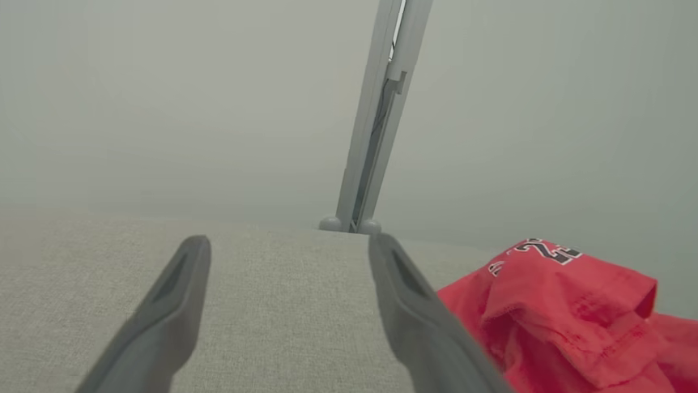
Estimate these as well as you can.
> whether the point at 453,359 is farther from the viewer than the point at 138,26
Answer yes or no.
No.
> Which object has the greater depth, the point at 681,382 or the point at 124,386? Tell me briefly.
Probably the point at 681,382.
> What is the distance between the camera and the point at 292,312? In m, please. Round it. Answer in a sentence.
I'd estimate 0.29 metres.
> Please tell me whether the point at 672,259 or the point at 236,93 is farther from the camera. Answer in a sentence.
The point at 672,259 is further.
